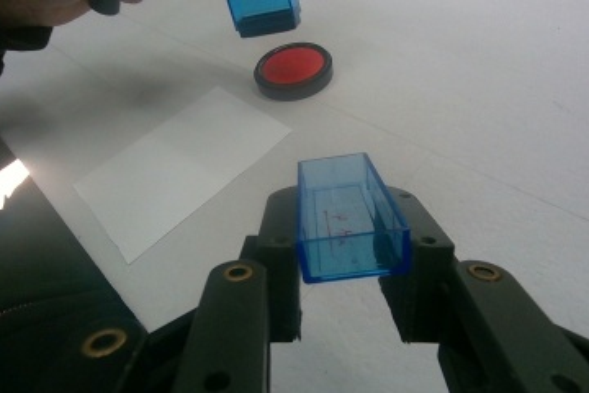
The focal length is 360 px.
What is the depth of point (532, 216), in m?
0.199
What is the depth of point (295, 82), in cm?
29.2
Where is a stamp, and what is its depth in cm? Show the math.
Position in the image: (264, 17)
Endpoints: (233, 18), (300, 18)
Apparent size = 300 - 233 = 67 px
Actual size ≈ 5.1 cm
Depth = focal length · actual size / apparent size = 360 · 5.1 / 67 = 27.4 cm
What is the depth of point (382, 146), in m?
0.251
